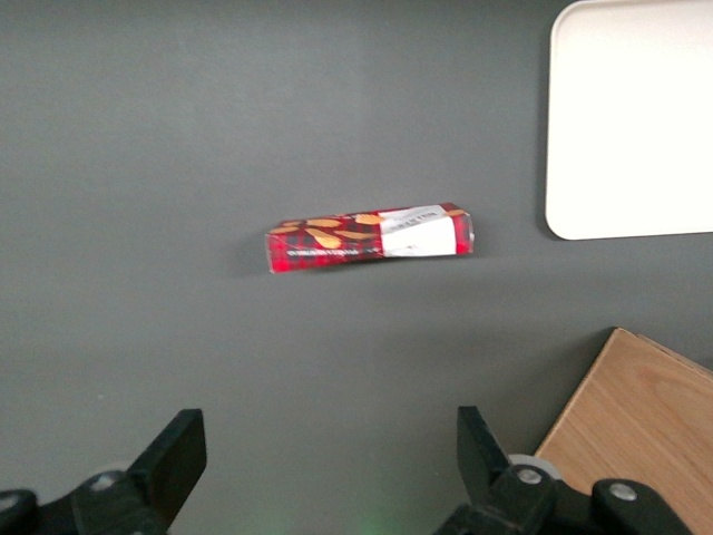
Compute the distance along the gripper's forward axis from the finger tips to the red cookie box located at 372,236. 301 mm
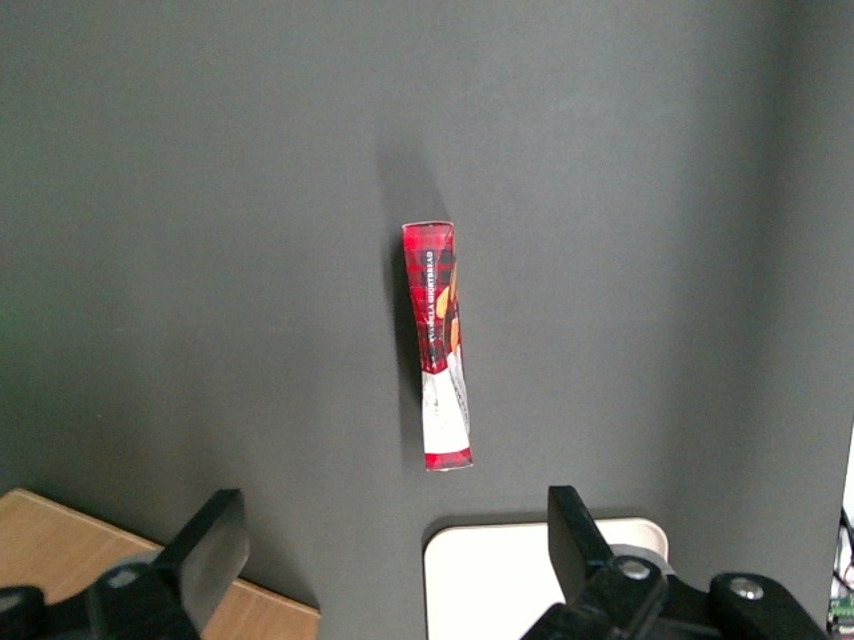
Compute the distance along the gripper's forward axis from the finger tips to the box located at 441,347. 259 mm
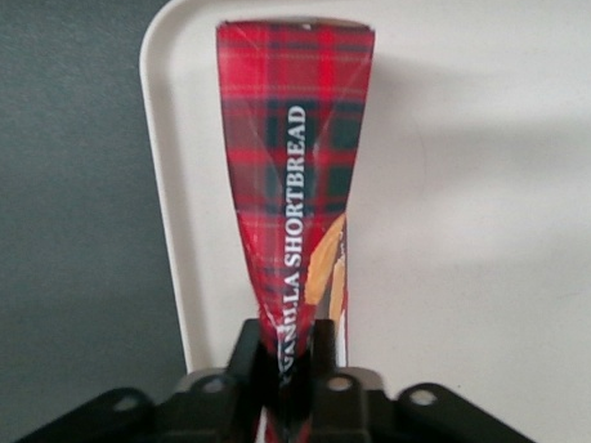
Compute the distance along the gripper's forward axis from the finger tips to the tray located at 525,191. 85 mm
